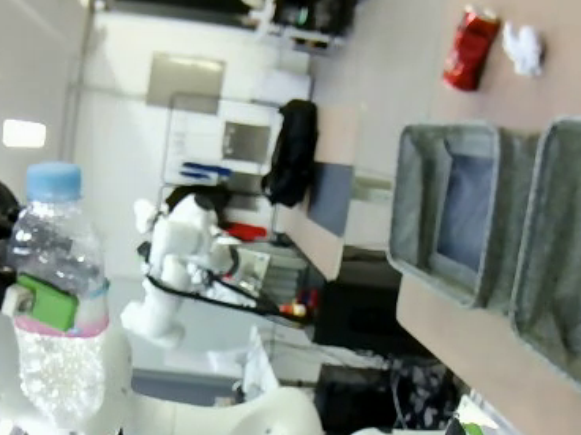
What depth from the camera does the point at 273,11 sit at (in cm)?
476.0

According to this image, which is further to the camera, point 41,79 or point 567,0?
point 41,79

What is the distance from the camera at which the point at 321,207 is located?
84.41 inches

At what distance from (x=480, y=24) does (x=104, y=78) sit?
487.9 centimetres

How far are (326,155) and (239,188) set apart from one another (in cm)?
351.9

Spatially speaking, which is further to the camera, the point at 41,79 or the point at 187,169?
the point at 187,169

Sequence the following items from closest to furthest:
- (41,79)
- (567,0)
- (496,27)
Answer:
(567,0), (496,27), (41,79)

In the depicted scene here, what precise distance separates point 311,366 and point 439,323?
2326 millimetres

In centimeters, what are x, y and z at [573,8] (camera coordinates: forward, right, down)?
(60.4, 33.7, -25.5)

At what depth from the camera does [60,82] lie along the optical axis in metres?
4.62

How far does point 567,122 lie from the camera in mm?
493

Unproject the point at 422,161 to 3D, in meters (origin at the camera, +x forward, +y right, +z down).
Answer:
(0.892, 0.206, -0.090)

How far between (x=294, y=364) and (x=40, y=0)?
310.3cm

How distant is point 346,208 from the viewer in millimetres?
1879

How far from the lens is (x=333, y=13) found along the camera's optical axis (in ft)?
15.87

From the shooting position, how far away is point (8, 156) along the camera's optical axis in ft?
11.93

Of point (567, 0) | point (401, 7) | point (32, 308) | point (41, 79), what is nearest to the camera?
point (32, 308)

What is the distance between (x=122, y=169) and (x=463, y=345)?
4930 mm

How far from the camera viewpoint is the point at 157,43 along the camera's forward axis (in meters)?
5.16

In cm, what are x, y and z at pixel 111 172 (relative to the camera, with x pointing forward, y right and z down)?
(530.1, -167.7, -45.0)

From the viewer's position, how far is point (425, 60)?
3193 millimetres

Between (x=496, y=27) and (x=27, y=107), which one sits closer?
(x=496, y=27)

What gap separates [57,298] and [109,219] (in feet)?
17.44
